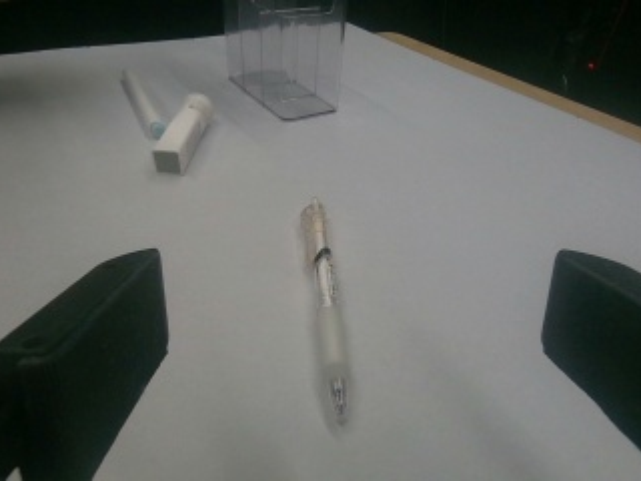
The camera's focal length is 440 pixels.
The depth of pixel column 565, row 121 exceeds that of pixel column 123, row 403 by 35.3 cm.
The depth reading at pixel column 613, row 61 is 177.1 cm.
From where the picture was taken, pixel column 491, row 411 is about 18.1 cm away.
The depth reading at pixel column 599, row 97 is 183.6 cm.
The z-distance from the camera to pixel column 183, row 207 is 27.5 cm.
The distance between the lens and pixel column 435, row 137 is 38.1 cm.
